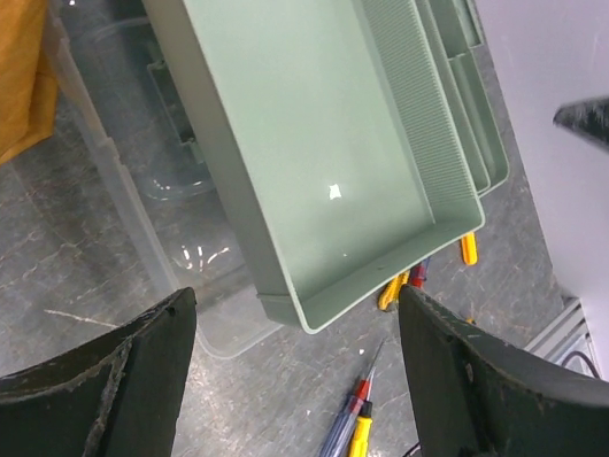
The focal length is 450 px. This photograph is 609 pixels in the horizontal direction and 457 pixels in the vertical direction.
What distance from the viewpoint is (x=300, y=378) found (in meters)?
0.489

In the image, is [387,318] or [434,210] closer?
[434,210]

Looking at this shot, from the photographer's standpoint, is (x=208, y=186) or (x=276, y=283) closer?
(x=276, y=283)

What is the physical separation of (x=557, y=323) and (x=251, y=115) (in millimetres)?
748

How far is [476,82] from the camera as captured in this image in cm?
55.1

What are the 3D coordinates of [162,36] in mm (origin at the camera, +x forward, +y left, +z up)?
(237, 75, 101)

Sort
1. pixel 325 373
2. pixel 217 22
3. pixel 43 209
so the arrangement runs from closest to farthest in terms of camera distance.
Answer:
pixel 217 22 → pixel 43 209 → pixel 325 373

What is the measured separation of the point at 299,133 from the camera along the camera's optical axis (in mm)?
286

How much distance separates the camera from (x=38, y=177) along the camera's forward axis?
1.226ft

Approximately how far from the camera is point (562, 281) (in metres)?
0.840

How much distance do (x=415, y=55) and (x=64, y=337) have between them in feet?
1.152

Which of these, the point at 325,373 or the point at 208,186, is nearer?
the point at 208,186

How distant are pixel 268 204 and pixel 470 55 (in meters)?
0.402

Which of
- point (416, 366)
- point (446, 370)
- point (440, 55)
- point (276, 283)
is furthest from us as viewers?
point (440, 55)

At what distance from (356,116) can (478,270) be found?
457 millimetres

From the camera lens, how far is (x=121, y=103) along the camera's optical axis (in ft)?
1.366

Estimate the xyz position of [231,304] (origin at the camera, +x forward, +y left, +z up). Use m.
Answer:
(0.455, 0.074, -0.078)

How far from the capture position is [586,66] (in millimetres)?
709

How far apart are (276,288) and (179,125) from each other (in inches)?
10.50

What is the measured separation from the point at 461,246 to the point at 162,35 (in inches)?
21.37

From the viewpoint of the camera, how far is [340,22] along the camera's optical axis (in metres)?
0.317

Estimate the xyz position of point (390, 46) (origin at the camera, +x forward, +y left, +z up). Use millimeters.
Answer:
(324, -61, 130)

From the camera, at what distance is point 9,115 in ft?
0.929
